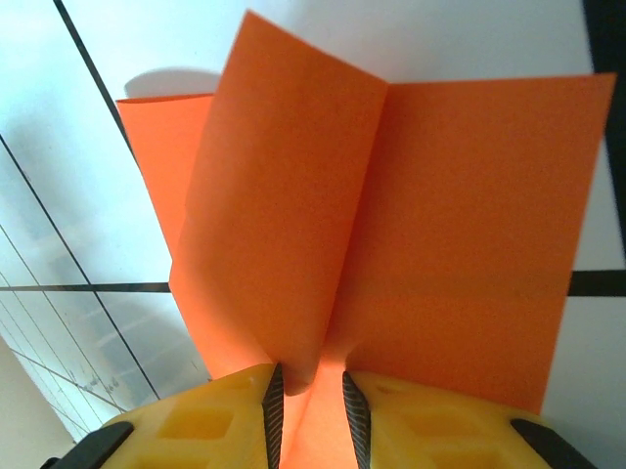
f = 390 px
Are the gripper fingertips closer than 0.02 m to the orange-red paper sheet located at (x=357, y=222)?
no
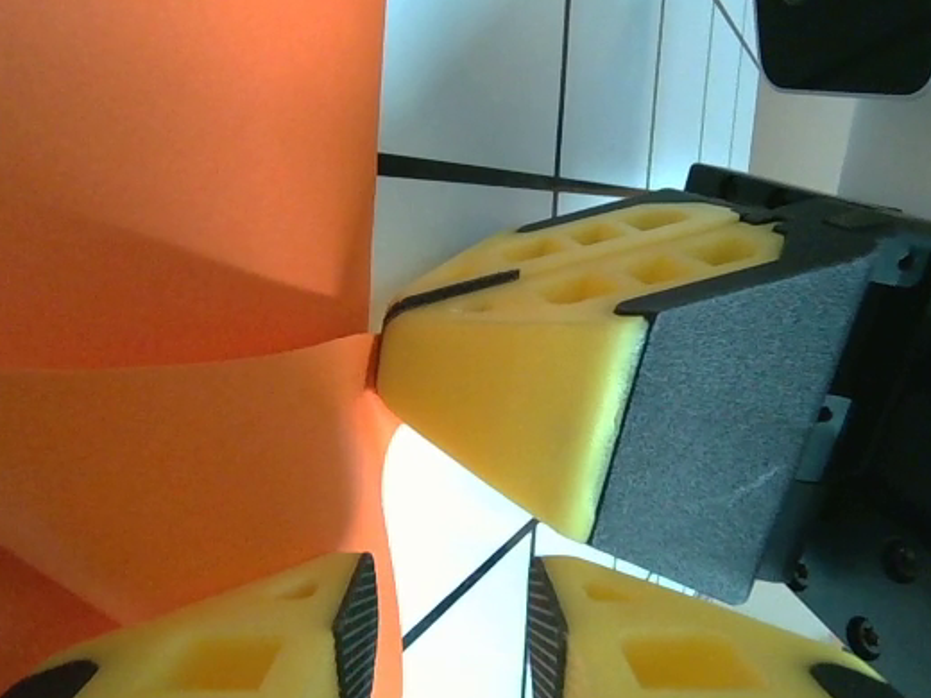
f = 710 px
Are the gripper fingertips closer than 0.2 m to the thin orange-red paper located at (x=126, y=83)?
yes
